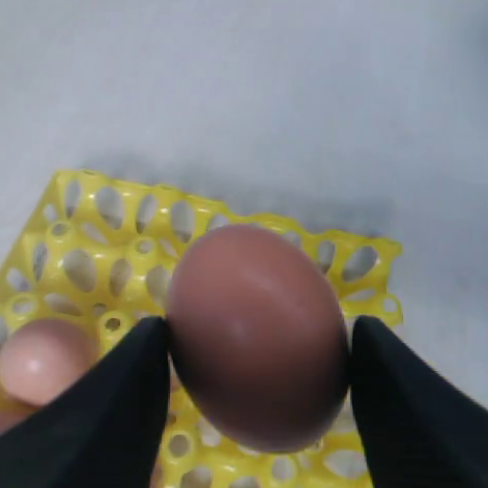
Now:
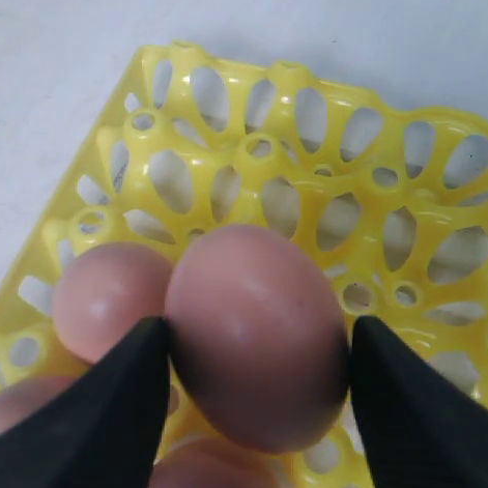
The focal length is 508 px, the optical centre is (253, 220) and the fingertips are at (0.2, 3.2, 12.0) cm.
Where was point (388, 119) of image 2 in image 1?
[233, 221]
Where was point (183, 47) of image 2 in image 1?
[90, 174]
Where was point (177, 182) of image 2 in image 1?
[83, 270]
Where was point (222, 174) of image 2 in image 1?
[117, 264]
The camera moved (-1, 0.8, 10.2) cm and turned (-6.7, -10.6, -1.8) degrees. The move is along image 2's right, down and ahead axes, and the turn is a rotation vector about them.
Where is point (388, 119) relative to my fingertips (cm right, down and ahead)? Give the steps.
Same point in image 1: (233, 221)
Lens distortion: small
With the camera's turn undone = (233, 221) rotated by (6.7, 10.6, 1.8) degrees = (329, 162)
Parallax in x = 329 - 388 = -59 px
Pixels from centre = 329 - 253 = 76 px
Depth = (focal length * move right - pixels from centre * move ahead) / parallax = (508 * (-1) - 76 * 10.2) / (-59) = (-508 - 775.2) / (-59) = -1283.2 / (-59) = 21.7 cm
Right of the camera = (x - centre x) * depth / focal length = (388 - 253) * 21.7 / 508 = 5.8 cm
Down from the camera = (y - centre y) * depth / focal length = (119 - 220) * 21.7 / 508 = -4.3 cm
Offset = (right, down, depth) - fingertips = (5.8, -4.3, 21.7) - (0.2, 3.2, 12.0) = (5.6, -7.5, 9.7) cm
Would closing now pinch that exact spot? no
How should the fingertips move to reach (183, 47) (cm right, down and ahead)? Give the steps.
Same point in image 1: (90, 174)
Lens distortion: small
With the camera's turn undone = (90, 174) rotated by (6.7, 10.6, 1.8) degrees = (189, 113)
Parallax in y = 113 - 47 = 66 px
Pixels from centre = 113 - 220 = -107 px
Depth = (focal length * move down - pixels from centre * move ahead) / parallax = (508 * 0.8 - (-107) * 10.2) / 66 = (406.4 - (-1091.4)) / 66 = 1497.8 / 66 = 22.7 cm
Right of the camera = (x - centre x) * depth / focal length = (183 - 253) * 22.7 / 508 = -3.1 cm
Down from the camera = (y - centre y) * depth / focal length = (47 - 220) * 22.7 / 508 = -7.7 cm
Offset = (right, down, depth) - fingertips = (-3.1, -7.7, 22.7) - (0.2, 3.2, 12.0) = (-3.3, -10.9, 10.7) cm
Would closing now pinch that exact spot? no
